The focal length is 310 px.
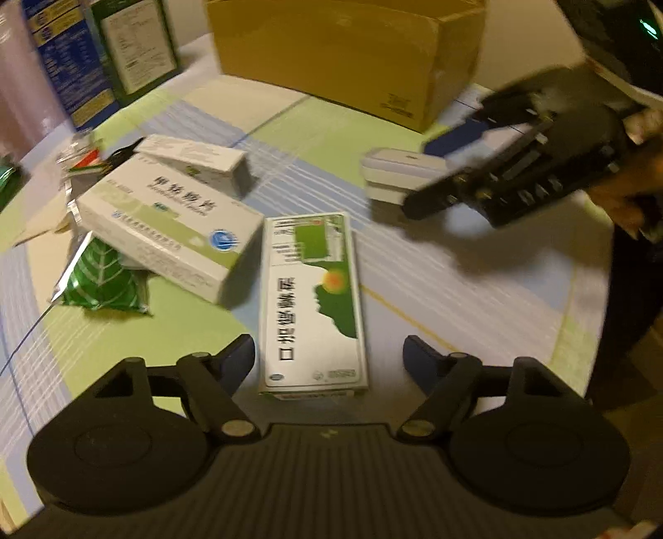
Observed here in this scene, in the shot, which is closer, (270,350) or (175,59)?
(270,350)

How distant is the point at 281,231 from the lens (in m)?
0.195

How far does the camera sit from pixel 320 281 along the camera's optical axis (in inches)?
6.87

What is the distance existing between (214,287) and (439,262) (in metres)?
0.154

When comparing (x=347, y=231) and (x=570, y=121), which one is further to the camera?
(x=347, y=231)

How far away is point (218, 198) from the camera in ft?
0.683

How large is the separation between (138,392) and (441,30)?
0.308 metres

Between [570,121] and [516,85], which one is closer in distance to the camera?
[570,121]

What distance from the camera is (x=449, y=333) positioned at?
0.187m

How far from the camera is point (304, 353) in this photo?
152mm

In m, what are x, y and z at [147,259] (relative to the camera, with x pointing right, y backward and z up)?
(-0.112, -0.168, 0.004)

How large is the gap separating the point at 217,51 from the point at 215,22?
53 millimetres

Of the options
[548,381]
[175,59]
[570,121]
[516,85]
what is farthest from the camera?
[175,59]

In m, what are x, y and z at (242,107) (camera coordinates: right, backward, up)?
(-0.109, -0.341, 0.198)

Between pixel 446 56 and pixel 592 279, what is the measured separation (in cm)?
25.0

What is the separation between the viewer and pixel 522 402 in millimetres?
60

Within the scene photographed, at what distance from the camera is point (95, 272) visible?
0.182 m

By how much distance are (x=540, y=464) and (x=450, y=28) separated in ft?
1.033

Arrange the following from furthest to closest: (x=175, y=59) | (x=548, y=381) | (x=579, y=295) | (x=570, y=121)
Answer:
(x=175, y=59), (x=579, y=295), (x=570, y=121), (x=548, y=381)

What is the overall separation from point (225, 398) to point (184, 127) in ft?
1.185

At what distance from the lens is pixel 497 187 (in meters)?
0.121

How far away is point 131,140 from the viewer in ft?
1.068

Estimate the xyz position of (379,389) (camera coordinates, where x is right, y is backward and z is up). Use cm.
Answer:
(3.0, -17.1, -7.4)
